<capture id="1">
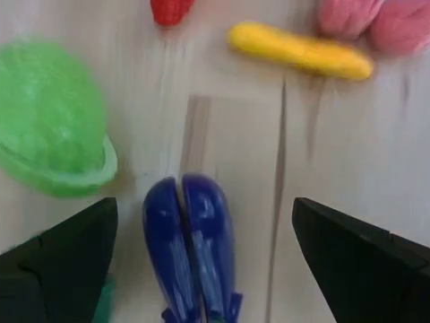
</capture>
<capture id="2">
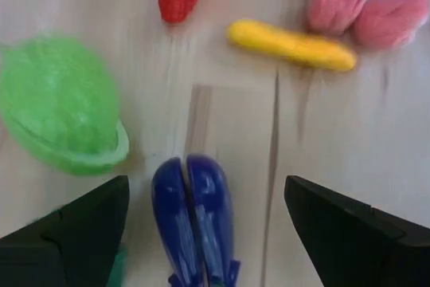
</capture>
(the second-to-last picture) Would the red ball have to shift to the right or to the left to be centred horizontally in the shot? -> left
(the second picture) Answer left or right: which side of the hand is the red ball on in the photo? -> right
